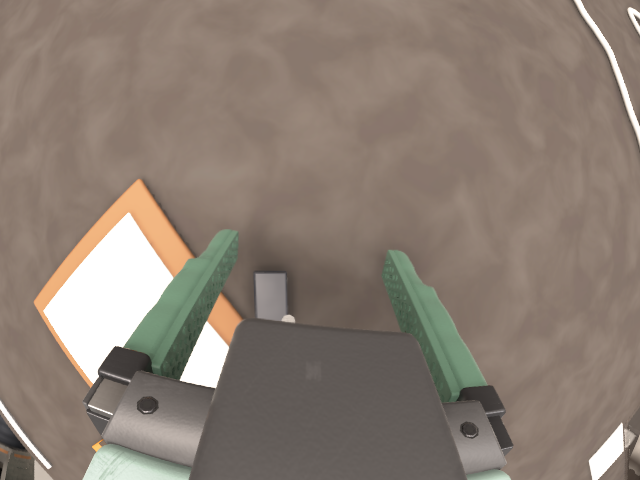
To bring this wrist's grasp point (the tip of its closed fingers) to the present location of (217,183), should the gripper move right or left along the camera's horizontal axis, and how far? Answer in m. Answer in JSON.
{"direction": "left", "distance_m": 0.063}

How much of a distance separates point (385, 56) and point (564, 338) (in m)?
0.29

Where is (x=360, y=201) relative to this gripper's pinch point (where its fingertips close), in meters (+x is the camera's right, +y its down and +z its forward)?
(0.031, -0.033, 0.031)

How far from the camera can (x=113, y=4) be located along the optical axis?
17.7 centimetres

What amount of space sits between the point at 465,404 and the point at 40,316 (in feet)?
1.02

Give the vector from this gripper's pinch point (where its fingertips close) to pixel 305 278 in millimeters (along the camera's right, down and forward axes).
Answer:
(-5, 17, 32)

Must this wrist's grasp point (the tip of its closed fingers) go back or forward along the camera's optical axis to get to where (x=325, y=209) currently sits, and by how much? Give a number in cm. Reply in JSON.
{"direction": "forward", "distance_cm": 3.0}

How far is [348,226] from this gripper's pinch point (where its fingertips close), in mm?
42

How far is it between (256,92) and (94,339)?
0.22 meters

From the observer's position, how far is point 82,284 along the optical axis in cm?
18.5

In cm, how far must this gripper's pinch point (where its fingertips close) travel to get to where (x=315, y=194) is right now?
4.7

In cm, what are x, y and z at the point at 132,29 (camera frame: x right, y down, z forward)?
(-15.4, -17.3, 18.1)

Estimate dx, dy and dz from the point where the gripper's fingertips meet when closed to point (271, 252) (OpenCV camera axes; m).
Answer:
(-0.027, 0.000, 0.030)

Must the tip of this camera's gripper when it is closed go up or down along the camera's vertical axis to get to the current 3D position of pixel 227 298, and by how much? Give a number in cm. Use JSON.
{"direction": "down", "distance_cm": 3.1}

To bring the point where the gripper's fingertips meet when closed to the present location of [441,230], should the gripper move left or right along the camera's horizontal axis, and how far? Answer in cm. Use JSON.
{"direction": "right", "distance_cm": 8.9}

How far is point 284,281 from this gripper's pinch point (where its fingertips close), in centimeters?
3.4

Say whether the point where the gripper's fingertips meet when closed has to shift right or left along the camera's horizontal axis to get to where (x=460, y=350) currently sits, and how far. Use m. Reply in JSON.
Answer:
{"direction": "right", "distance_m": 0.052}

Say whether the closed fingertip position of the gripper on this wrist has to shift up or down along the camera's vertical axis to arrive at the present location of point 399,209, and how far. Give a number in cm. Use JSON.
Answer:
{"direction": "up", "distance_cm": 2.8}

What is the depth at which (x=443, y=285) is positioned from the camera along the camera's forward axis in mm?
206

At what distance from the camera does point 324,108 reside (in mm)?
195
